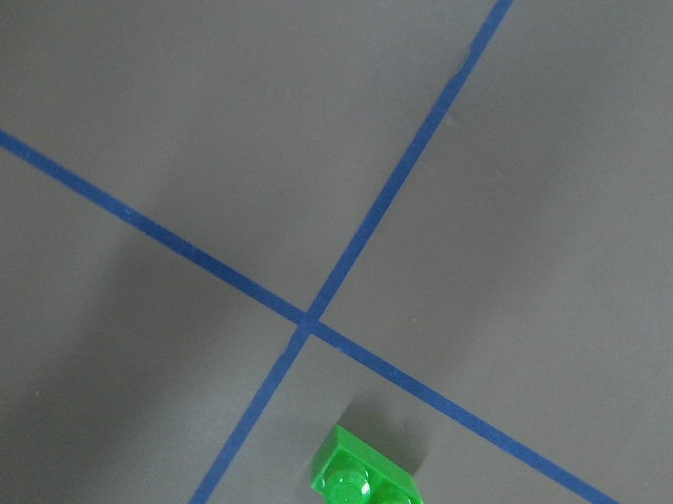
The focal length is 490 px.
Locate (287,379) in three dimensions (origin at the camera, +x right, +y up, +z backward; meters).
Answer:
(-0.034, -0.088, -0.329)

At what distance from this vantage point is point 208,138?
327 millimetres

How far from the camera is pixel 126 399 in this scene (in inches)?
12.83

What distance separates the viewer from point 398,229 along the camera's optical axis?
0.33 metres

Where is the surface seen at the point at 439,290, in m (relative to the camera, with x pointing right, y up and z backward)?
(0.069, -0.027, -0.332)

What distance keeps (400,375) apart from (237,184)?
170mm

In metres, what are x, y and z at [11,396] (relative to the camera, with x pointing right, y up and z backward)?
(-0.218, -0.098, -0.324)

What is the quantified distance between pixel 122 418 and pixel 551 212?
0.32m

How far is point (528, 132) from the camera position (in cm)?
33.3

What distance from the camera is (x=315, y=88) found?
0.33m

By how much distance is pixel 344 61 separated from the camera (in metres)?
0.33

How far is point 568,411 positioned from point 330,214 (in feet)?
0.70

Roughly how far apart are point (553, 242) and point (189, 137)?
0.26 m

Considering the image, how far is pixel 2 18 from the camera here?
0.32 metres

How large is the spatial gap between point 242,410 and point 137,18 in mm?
273

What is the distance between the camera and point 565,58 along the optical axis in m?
0.33

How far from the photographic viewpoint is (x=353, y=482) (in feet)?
0.92

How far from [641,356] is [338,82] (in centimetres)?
28.2
